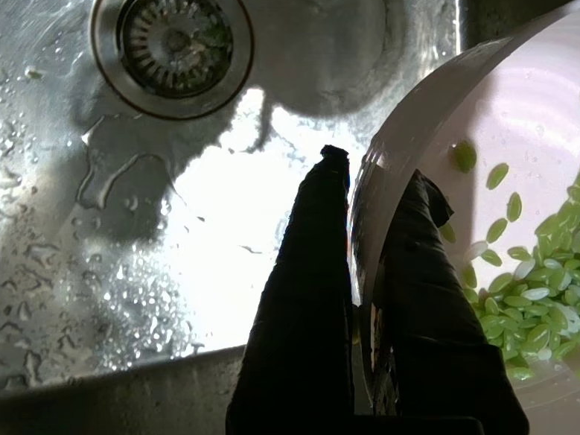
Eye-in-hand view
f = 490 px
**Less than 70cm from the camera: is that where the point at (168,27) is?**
yes

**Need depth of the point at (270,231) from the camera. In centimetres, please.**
43.0

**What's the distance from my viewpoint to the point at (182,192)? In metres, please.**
0.405

